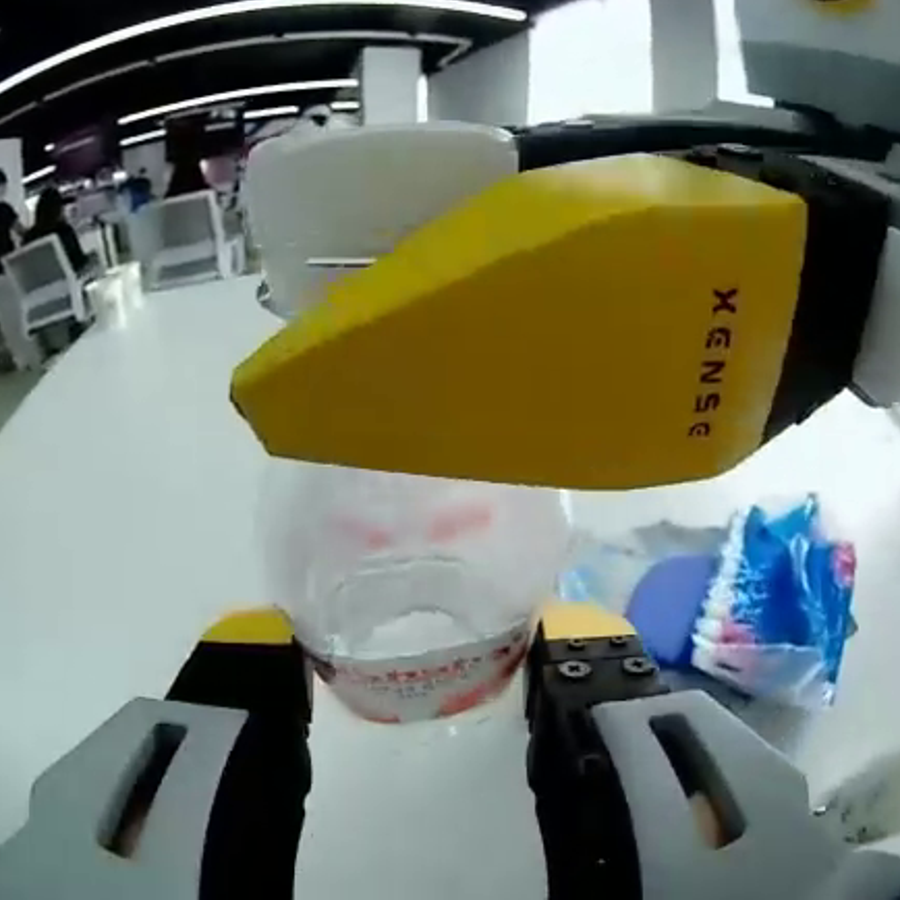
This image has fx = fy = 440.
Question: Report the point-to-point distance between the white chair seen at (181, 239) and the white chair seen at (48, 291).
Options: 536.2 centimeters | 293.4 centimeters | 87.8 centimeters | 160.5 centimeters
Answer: 87.8 centimeters

